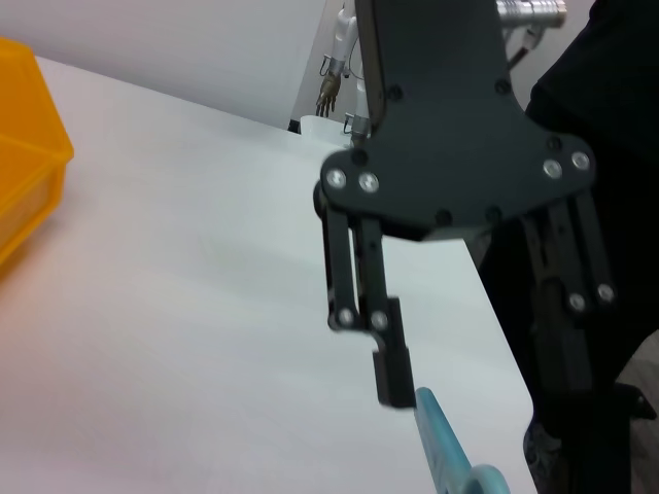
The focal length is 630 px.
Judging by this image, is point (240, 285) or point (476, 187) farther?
point (240, 285)

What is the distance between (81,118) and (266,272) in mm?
270

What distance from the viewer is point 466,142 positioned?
17.8 cm

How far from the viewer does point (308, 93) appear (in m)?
2.43

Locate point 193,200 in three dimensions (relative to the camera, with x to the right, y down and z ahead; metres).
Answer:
(-0.112, -0.043, 0.543)

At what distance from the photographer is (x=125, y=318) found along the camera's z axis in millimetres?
393

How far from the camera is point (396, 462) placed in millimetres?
362

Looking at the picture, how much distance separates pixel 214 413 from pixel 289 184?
0.32 metres

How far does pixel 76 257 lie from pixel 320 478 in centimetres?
22.3

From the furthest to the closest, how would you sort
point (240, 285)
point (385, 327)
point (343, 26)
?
point (343, 26) > point (240, 285) > point (385, 327)

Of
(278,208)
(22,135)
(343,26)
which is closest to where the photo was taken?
(22,135)

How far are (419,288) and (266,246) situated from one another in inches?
5.33

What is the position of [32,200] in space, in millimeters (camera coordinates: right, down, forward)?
(-177, -30, 385)

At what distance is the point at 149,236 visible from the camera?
478 mm

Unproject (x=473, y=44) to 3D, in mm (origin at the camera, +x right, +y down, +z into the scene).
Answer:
(43, -59, 182)

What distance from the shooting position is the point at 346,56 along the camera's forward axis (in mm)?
2250

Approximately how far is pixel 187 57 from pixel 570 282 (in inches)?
25.83

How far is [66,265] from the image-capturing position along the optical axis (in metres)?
0.42

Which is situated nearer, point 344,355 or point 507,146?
point 507,146

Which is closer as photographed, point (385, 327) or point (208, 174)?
point (385, 327)

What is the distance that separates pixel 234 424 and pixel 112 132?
366 millimetres

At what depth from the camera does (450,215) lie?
17.5cm

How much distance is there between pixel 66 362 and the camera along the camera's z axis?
0.35 meters
